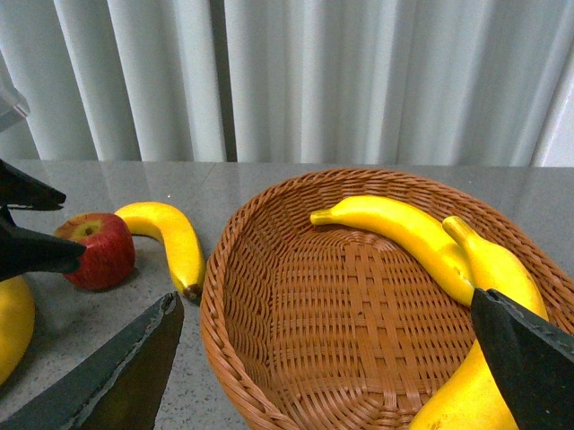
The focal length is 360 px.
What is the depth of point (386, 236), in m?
0.375
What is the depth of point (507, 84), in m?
0.568
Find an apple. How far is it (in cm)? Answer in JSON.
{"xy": [100, 251], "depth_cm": 31.4}
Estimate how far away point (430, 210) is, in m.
0.379
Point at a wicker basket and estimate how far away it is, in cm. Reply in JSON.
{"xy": [269, 268], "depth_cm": 33.8}
